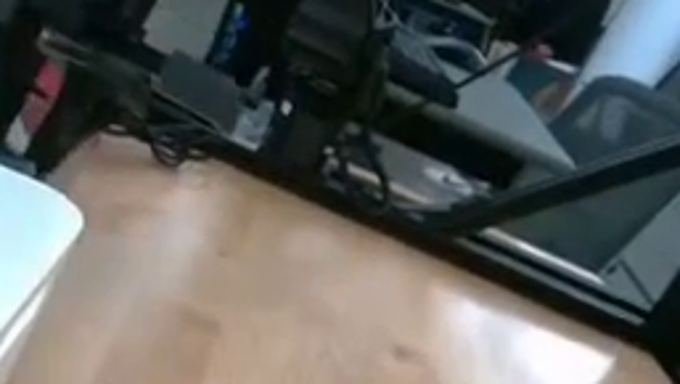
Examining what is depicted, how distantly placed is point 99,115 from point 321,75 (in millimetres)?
329

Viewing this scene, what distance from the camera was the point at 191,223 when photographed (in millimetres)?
585

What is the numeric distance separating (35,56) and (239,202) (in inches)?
10.77

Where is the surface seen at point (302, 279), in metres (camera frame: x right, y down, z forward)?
(-0.027, 0.060, 0.586)

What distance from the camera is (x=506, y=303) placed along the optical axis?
733 millimetres

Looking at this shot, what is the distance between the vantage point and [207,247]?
560 millimetres

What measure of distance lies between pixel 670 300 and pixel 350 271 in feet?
1.026

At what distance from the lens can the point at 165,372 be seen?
404 millimetres

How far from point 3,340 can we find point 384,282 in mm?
421

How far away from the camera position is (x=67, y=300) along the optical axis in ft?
1.383

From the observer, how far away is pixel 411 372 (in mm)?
532

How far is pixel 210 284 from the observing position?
513 mm

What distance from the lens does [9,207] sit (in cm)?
32.9

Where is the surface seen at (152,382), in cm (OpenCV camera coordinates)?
(-8.9, 8.9, 39.0)

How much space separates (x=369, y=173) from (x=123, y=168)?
0.791 ft

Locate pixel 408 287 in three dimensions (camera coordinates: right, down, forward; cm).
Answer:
(4.9, 7.3, 66.1)

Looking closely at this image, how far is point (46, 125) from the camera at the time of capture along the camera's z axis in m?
0.411
